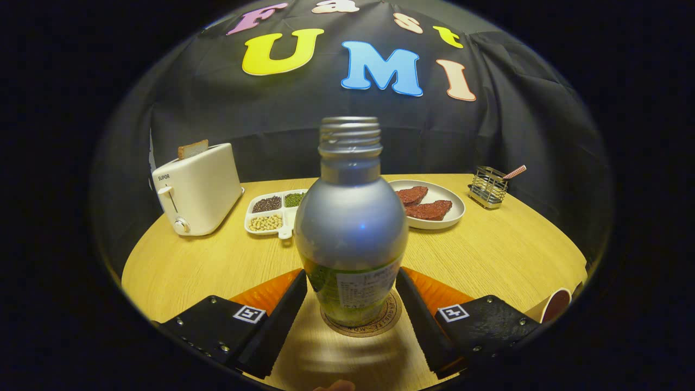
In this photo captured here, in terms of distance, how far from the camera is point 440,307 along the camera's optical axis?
7.7 cm

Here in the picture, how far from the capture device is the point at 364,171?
75 millimetres

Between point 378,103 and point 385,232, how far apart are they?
2.097ft

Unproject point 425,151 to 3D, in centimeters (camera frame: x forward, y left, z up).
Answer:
(66.8, -30.0, 24.4)

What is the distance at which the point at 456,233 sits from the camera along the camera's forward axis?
0.280 meters

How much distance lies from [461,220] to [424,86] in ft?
2.076

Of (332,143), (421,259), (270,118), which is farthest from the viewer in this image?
(270,118)

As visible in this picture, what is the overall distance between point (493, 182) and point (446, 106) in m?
0.481

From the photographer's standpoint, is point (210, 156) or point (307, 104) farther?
point (307, 104)

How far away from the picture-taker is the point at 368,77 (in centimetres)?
49.2

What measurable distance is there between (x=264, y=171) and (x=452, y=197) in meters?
0.578

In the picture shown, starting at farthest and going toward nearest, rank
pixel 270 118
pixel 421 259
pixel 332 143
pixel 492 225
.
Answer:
pixel 270 118 → pixel 492 225 → pixel 421 259 → pixel 332 143

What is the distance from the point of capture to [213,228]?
0.264m

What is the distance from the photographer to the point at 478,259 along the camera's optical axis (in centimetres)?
21.5

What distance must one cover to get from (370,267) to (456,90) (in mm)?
908

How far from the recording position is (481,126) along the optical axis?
640 mm

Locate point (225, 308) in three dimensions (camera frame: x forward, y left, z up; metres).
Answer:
(0.060, 0.070, -0.066)

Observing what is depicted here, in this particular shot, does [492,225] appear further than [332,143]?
Yes

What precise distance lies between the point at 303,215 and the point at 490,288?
0.852 ft

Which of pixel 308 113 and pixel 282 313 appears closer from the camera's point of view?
pixel 282 313

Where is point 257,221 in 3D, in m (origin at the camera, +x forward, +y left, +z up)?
(0.304, 0.182, -0.041)

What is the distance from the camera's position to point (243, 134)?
47.5 centimetres

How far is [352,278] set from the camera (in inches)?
3.14
